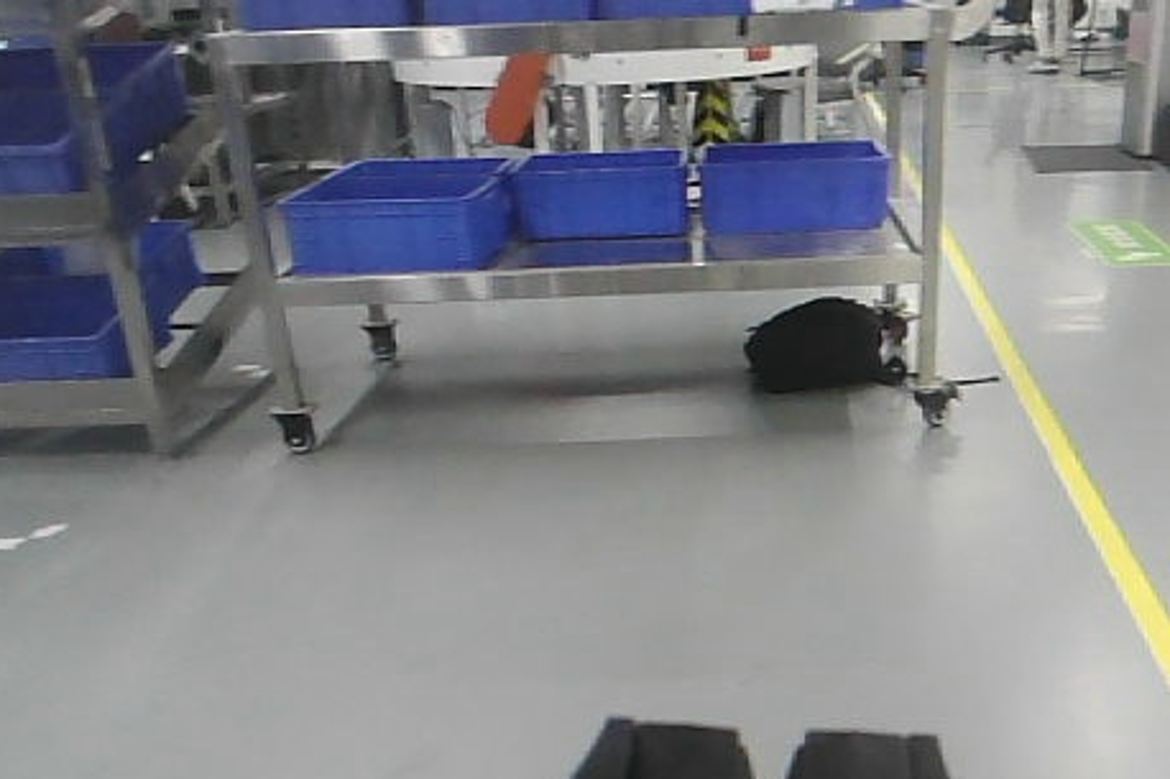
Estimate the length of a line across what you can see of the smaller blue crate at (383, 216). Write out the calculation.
Actual size ≈ 48.8 cm
Endpoints: (287, 219), (512, 213)
Size in the image = √((512 − 287)² + (219 − 213)²) = 225 px
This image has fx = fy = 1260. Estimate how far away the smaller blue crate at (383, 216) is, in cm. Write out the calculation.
Distance from the camera = focal length × actual size ÷ size in the image = 1260 × 48.8 ÷ 225 = 273.3 cm
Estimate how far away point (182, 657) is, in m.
1.993
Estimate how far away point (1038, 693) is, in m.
1.821
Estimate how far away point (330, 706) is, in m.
1.853
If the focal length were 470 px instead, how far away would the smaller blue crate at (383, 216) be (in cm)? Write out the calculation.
Distance from the camera = focal length × actual size ÷ size in the image = 470 × 48.8 ÷ 225 = 101.9 cm
